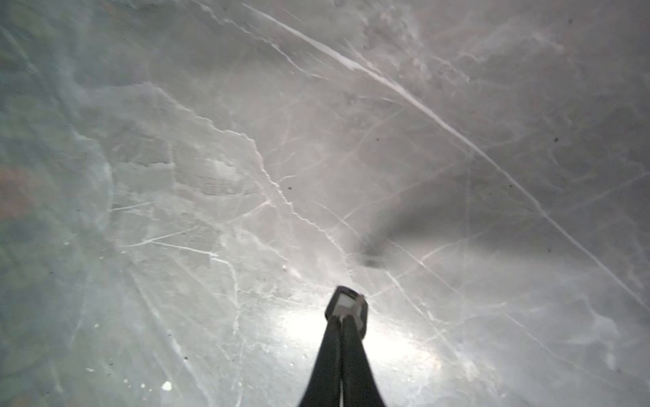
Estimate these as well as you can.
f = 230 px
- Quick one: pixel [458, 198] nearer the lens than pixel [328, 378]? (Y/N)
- N
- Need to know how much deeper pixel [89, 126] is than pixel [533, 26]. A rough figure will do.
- 13 cm
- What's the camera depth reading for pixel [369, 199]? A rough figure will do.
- 16 cm
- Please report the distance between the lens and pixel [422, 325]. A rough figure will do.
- 15 cm
